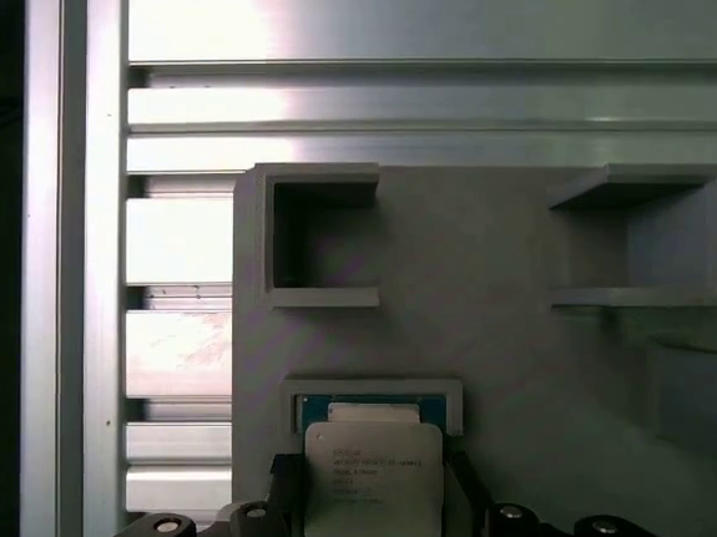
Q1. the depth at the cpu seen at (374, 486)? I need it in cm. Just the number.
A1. 14.8

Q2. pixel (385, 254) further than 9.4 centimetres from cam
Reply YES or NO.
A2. YES

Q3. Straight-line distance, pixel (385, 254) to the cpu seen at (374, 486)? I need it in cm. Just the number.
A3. 7.4

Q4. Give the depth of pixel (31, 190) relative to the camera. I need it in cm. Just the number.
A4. 17.3

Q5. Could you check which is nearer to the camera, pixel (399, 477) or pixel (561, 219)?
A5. pixel (399, 477)

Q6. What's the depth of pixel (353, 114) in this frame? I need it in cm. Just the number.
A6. 18.0

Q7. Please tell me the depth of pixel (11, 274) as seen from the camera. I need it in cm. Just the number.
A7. 99.2

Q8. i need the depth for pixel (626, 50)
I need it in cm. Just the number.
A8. 18.3

